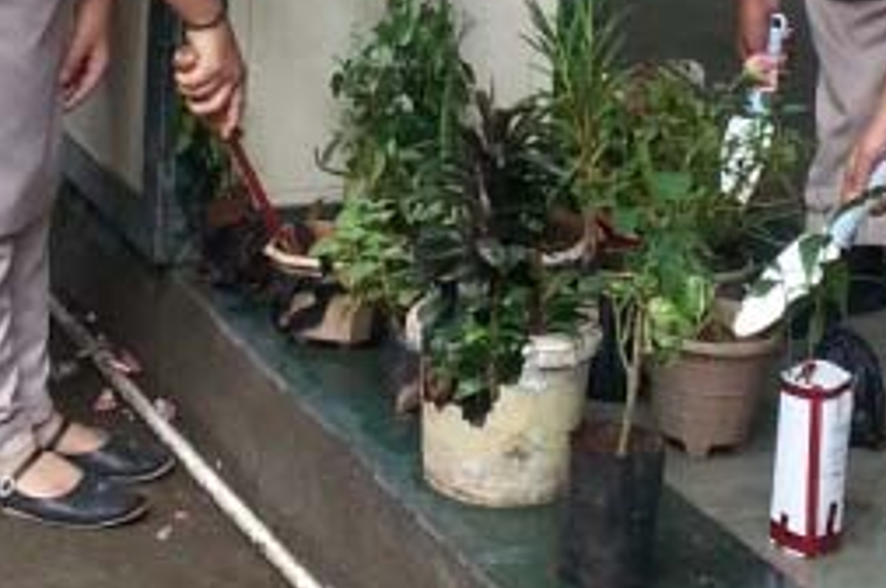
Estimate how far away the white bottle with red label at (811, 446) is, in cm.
346.7
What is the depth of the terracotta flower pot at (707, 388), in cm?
380.7
